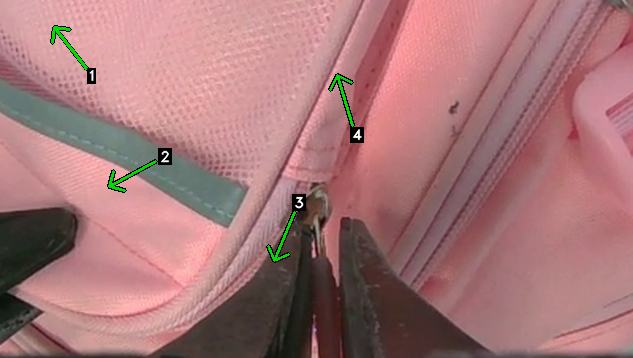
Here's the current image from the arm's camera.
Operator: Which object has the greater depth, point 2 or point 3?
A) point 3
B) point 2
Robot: B
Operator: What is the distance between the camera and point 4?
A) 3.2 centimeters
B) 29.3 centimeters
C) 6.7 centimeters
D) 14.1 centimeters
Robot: D
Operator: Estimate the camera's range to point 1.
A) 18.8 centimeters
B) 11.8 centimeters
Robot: A
